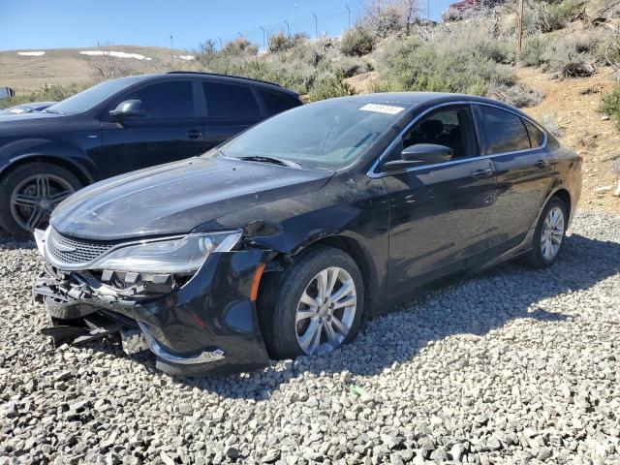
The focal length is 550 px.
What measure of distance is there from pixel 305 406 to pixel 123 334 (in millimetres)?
1059

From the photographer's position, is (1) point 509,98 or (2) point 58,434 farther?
(1) point 509,98

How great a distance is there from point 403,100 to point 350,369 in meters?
2.25

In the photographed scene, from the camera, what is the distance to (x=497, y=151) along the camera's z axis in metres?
4.74

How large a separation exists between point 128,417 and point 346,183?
186 cm

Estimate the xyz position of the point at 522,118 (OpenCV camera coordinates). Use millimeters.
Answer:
(2037, -1090, 5258)

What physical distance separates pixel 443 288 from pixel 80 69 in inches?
2871

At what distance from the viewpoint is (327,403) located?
284 cm

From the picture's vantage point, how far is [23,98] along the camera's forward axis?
86.3 ft

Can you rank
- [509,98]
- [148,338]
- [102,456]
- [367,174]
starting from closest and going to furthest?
[102,456]
[148,338]
[367,174]
[509,98]

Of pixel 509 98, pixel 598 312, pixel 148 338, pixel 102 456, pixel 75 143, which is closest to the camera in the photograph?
pixel 102 456

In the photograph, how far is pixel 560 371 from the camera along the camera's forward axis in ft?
10.8

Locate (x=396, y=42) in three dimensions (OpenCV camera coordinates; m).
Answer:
(3.13, -6.88, 19.83)

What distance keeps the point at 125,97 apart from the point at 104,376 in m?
4.02

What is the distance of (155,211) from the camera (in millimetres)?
3102

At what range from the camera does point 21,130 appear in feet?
18.1

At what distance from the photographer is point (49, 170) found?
18.4 ft

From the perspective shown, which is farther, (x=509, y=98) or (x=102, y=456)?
(x=509, y=98)

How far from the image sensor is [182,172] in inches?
151

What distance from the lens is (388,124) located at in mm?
3986

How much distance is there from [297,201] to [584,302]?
279 centimetres

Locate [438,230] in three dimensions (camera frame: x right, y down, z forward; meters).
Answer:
(0.95, -0.02, 4.06)

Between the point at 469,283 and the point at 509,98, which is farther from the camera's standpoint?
the point at 509,98
